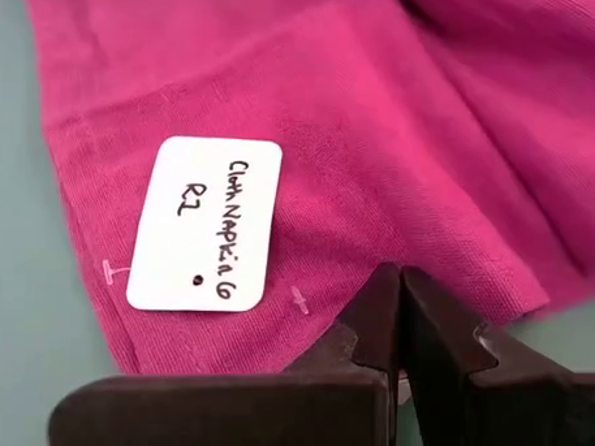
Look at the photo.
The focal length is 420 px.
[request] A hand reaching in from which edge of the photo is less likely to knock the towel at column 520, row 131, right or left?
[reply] left
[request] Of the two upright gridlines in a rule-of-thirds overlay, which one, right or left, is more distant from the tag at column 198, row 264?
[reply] right
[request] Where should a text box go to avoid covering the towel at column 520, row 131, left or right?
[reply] left
